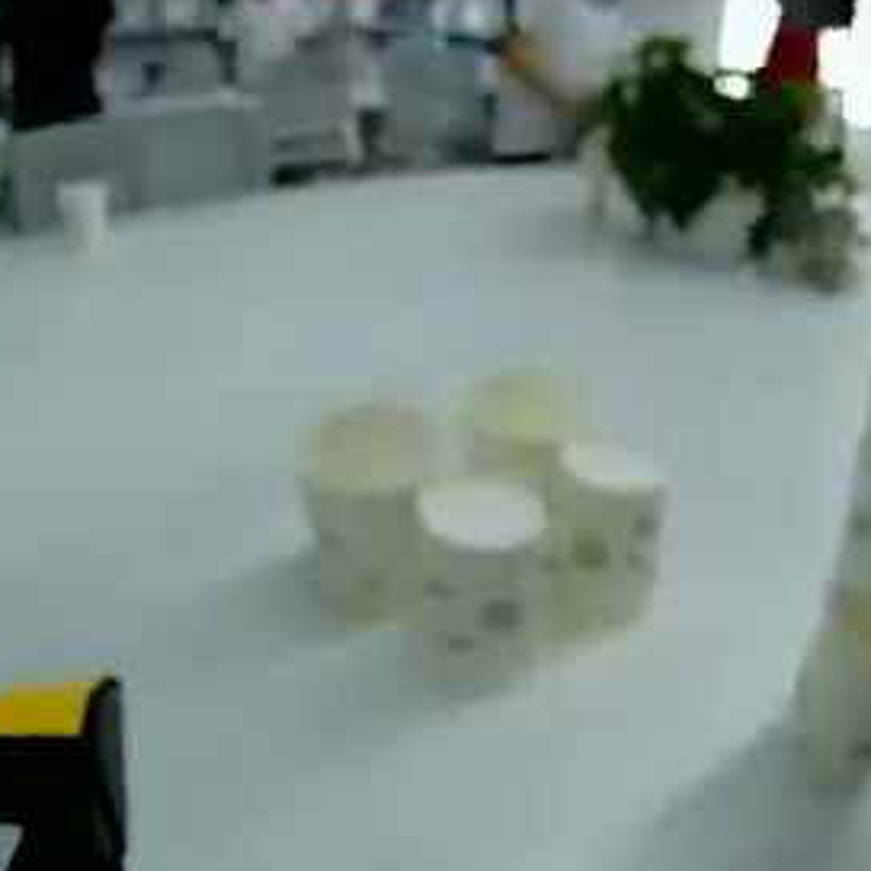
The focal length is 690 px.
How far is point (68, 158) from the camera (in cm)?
87.1
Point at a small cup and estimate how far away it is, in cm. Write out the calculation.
Position in the image: (481, 526)
Endpoints: (425, 580), (540, 584)
Size in the image = √((540 - 425)² + (584 - 580)²) = 115 px
Physical size ≈ 4.6 cm
Distance from the camera = focal length × physical size / size in the image = 690 × 4.6 / 115 = 27.6 cm
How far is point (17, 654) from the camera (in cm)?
25.8
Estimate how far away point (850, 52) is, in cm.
431.3
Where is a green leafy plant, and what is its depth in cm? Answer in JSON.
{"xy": [690, 142], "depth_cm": 78.9}
